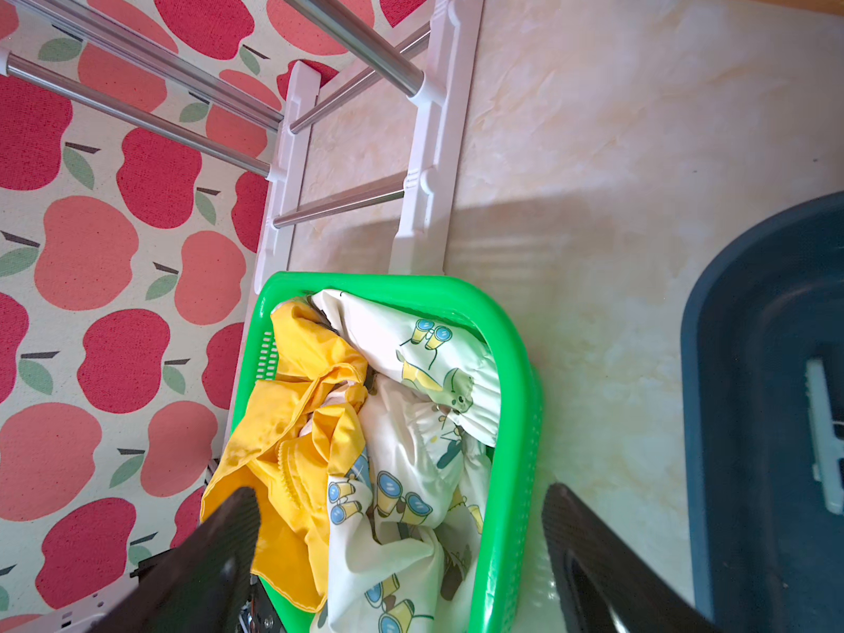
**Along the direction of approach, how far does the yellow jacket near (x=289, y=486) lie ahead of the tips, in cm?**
11.4cm

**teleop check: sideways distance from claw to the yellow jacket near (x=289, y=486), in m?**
left 0.080m

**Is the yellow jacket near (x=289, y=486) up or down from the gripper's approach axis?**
down

